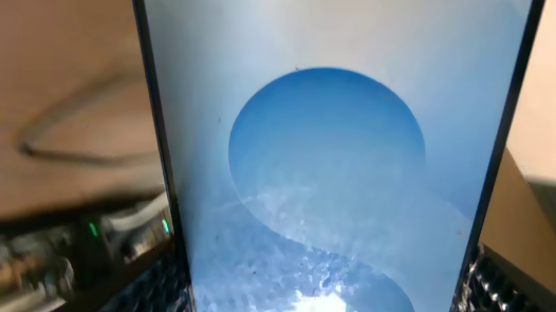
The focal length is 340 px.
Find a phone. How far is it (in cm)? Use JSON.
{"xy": [337, 56], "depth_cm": 7.2}
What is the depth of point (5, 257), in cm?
42.8
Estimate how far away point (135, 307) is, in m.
0.07
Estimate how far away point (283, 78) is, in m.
0.07
